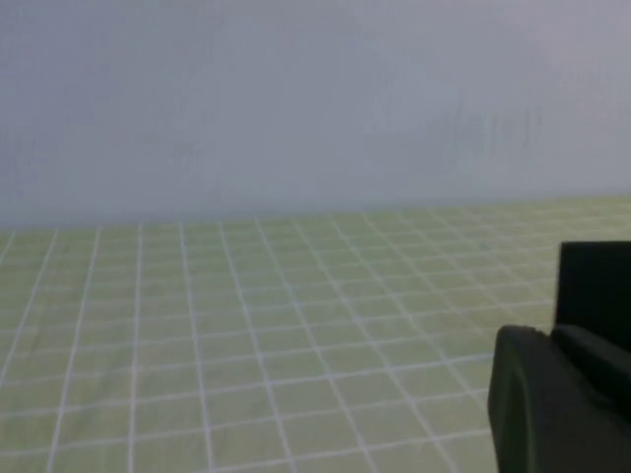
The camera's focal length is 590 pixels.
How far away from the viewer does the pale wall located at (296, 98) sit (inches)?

I'd say 29.1 in.

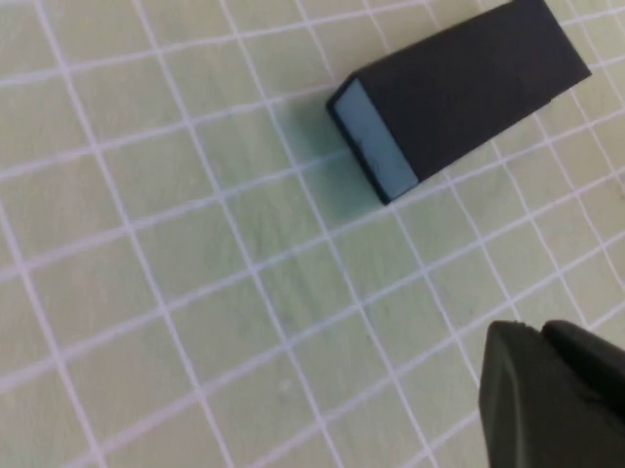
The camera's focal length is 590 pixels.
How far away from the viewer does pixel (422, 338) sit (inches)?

I'd say 12.7 in.

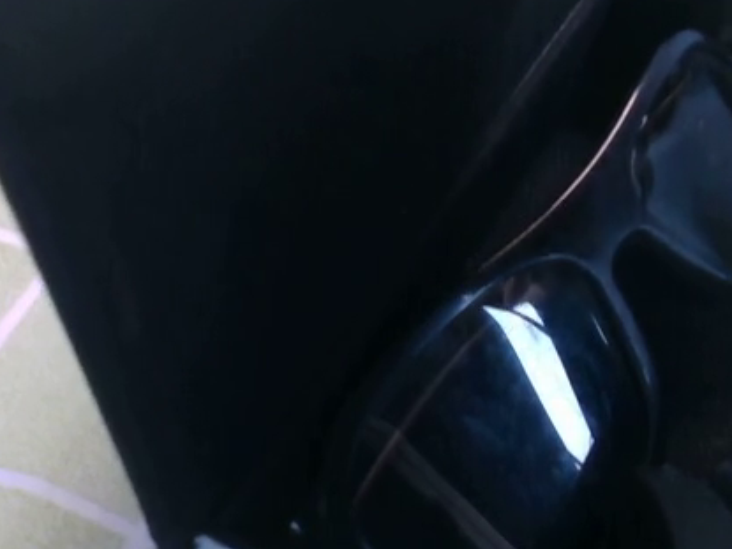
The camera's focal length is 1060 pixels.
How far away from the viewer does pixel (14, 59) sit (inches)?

I'd say 2.6 in.

